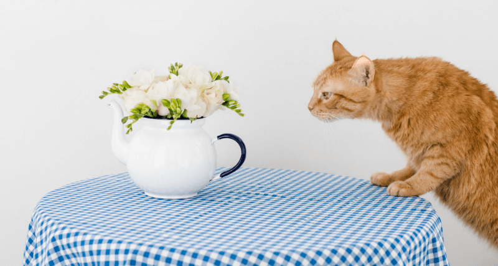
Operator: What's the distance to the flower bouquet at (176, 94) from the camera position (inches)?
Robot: 39.1
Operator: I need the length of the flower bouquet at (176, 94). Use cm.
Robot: 22.0
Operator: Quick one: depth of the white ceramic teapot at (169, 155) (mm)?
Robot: 1008
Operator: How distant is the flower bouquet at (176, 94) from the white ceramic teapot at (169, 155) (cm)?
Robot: 9.6
